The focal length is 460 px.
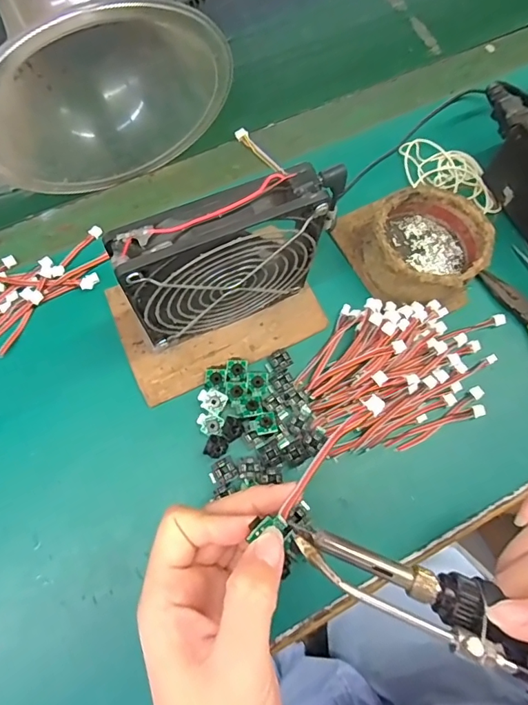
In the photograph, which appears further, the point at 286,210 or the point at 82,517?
the point at 82,517

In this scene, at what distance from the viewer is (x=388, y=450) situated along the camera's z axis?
322 mm

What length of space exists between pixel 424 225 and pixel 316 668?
14.31 inches

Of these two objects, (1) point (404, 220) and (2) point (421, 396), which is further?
(1) point (404, 220)

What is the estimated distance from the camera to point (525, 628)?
0.609 feet

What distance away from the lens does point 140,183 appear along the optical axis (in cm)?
37.7

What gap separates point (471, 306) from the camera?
1.216 feet

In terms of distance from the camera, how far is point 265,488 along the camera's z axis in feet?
0.729

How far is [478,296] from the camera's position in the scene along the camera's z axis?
36.7 cm

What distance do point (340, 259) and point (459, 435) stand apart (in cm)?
15.5

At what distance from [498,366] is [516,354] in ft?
0.064

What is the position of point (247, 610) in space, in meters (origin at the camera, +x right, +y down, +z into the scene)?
(-0.007, 0.095, 0.181)

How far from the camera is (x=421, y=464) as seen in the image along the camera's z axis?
1.061 feet

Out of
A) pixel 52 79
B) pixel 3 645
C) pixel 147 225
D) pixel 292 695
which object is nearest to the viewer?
pixel 147 225

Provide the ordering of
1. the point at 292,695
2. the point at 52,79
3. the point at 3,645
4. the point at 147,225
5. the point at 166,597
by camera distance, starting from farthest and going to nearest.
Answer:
1. the point at 292,695
2. the point at 52,79
3. the point at 3,645
4. the point at 147,225
5. the point at 166,597

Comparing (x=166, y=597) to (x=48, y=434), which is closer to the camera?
(x=166, y=597)

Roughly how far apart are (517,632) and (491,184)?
0.332m

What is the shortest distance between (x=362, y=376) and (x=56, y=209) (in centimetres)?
27.6

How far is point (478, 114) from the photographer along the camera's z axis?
0.418 meters

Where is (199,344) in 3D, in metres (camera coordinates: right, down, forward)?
(-0.048, -0.007, 0.336)

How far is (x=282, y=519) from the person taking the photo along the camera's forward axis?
0.210 metres

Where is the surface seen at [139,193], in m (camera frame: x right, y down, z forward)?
(-0.105, -0.135, 0.374)

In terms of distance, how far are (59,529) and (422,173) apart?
388mm
